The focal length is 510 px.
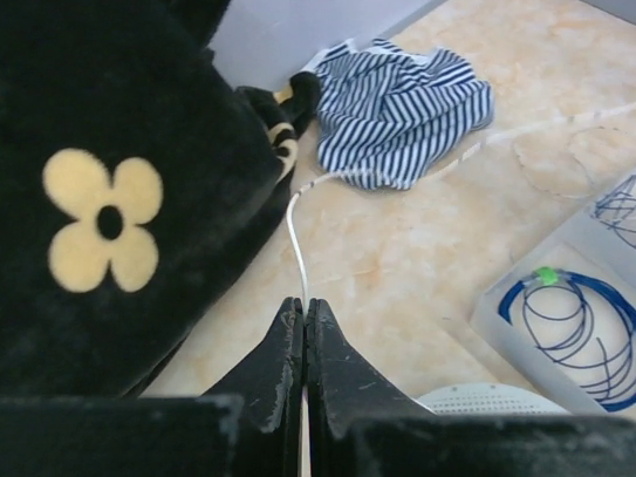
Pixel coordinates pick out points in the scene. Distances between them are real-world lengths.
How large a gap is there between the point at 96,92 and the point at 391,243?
0.328 meters

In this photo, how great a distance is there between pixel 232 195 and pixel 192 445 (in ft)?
1.394

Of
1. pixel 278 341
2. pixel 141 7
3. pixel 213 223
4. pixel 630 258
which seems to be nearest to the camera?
pixel 278 341

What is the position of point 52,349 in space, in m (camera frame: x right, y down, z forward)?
(-0.175, 0.073, 0.326)

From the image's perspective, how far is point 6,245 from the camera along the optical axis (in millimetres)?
310

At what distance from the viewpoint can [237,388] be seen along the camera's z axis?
0.081m

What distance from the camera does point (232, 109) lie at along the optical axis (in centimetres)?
44.3

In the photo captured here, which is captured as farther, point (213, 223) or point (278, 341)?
point (213, 223)

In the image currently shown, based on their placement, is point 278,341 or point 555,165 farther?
point 555,165

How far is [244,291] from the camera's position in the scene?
1.757 feet

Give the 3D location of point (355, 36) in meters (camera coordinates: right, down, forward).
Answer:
(0.054, -0.292, 0.738)

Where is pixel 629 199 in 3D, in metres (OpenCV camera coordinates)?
(0.337, -0.042, 0.552)

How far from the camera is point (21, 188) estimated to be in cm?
32.0

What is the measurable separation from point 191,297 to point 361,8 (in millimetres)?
499

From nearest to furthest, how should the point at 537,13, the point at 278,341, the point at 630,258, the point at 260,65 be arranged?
the point at 278,341, the point at 630,258, the point at 260,65, the point at 537,13

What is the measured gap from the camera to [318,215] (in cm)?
58.1

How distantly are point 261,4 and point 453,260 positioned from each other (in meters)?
0.373

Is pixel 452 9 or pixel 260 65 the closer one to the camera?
pixel 260 65

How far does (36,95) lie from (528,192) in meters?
0.493

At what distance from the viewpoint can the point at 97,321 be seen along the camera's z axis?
0.353 metres

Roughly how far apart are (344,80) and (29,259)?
1.510 ft

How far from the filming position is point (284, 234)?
0.570 meters

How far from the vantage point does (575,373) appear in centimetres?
46.4
